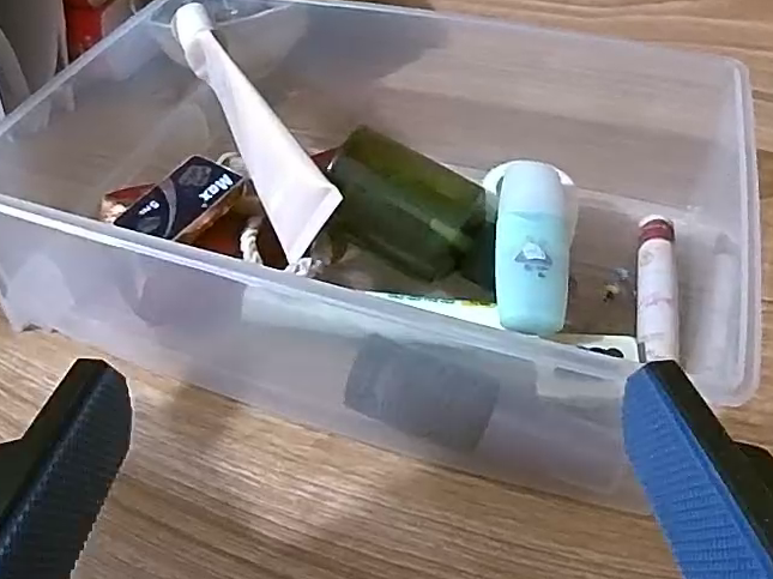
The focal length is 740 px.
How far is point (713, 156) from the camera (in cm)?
28.3
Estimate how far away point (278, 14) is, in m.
0.326
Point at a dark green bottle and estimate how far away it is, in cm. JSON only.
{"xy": [404, 201], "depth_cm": 25.5}
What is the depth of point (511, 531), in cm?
20.1
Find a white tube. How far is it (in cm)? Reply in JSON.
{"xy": [254, 130], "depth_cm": 27.5}
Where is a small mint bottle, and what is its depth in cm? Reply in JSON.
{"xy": [532, 255], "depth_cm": 23.6}
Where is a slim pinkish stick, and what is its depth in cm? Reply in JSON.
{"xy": [656, 291], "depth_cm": 25.0}
